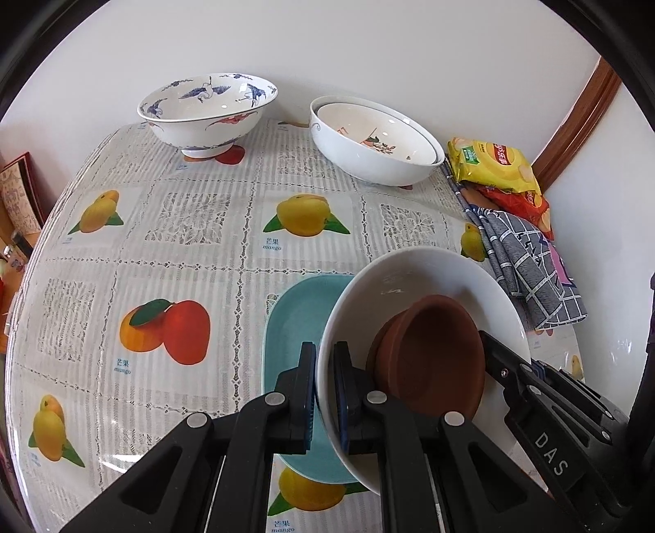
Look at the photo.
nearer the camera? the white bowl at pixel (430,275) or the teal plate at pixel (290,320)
The white bowl
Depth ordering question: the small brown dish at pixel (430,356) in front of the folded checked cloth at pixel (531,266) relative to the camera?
Yes
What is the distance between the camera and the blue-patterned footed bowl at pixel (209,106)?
11.0 inches
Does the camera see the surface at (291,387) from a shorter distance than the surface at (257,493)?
No
